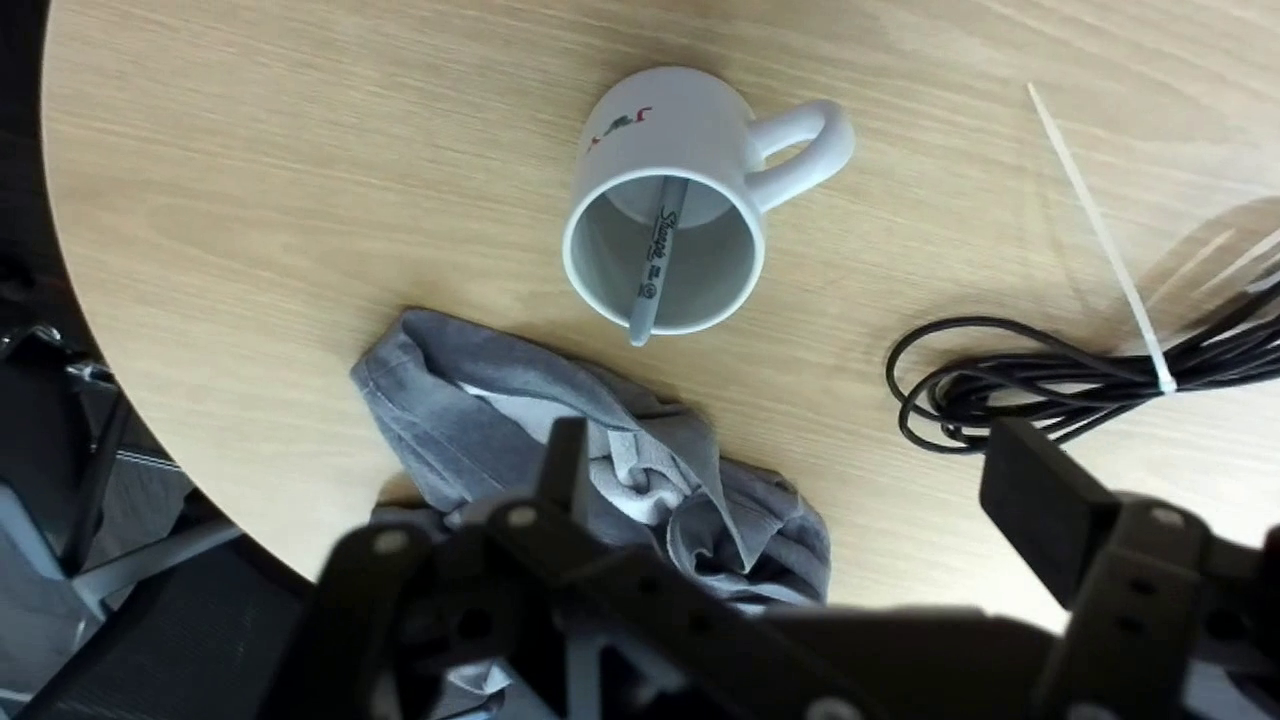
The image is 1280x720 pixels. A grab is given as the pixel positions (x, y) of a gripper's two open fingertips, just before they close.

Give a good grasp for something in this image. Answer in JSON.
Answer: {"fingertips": [[699, 219], [806, 232]]}

